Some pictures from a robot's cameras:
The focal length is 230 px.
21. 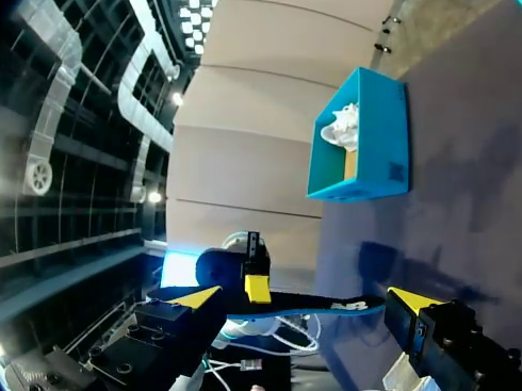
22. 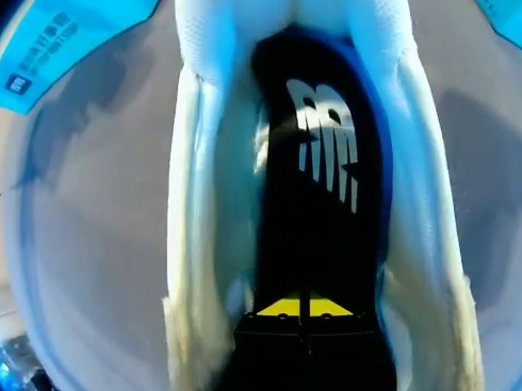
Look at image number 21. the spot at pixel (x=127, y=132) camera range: 4.63 metres
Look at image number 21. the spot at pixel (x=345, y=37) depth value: 1.81 metres
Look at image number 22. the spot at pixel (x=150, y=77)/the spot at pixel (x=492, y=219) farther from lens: The spot at pixel (x=150, y=77)
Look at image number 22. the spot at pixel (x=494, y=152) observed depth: 0.10 metres
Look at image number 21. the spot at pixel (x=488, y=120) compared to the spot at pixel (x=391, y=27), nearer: The spot at pixel (x=488, y=120)
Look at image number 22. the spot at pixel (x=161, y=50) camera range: 0.16 metres
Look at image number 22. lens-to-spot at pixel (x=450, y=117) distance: 0.11 metres
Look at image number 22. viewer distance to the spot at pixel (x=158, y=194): 0.15 metres
